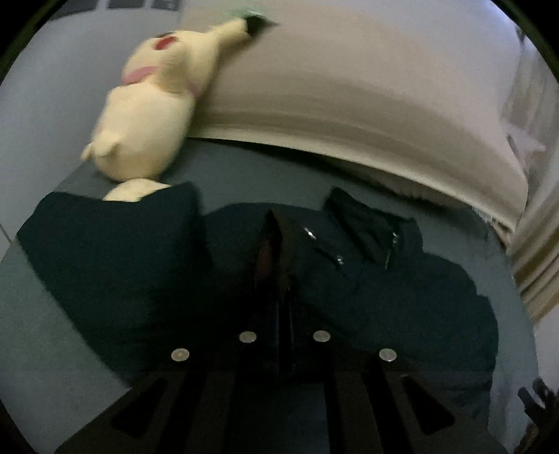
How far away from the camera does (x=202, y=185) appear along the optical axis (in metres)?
0.318

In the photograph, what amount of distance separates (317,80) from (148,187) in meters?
0.340

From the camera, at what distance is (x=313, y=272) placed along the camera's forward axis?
0.741 feet

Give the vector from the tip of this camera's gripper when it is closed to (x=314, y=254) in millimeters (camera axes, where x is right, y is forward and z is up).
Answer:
(39, 111, 17)

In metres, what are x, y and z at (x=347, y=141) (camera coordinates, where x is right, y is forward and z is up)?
(0.131, 0.375, 0.190)

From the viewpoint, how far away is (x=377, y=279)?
9.65 inches

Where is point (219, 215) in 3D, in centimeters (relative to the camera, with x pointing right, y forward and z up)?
(-7.2, 24.7, 2.7)

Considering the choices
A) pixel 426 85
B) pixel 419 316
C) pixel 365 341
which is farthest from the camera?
pixel 426 85

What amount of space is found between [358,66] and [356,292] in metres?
0.409

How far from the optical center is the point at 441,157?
342 mm

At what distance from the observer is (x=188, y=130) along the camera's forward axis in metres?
0.403

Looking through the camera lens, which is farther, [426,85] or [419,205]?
[419,205]

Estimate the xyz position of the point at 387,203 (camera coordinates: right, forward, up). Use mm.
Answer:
(239, 435, 80)

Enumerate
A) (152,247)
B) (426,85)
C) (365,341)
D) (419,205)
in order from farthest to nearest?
1. (419,205)
2. (426,85)
3. (365,341)
4. (152,247)

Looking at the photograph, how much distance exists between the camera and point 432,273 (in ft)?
0.897

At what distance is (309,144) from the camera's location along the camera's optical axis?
394 millimetres

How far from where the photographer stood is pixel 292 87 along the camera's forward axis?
0.327m

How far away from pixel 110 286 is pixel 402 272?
33.5cm

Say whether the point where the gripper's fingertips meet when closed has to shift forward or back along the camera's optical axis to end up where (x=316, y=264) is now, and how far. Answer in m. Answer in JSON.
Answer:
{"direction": "forward", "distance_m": 0.103}

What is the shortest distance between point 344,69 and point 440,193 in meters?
0.382

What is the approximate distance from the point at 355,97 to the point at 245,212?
0.297 m

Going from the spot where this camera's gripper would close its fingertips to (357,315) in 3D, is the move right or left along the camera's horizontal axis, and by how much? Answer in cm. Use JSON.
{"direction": "right", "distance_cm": 8.1}

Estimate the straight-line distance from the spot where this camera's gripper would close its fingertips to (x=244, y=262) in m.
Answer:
0.083

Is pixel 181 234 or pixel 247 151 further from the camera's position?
pixel 247 151

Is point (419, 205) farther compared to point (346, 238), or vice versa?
point (419, 205)

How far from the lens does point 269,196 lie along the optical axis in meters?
0.340

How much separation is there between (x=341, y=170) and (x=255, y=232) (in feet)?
1.020
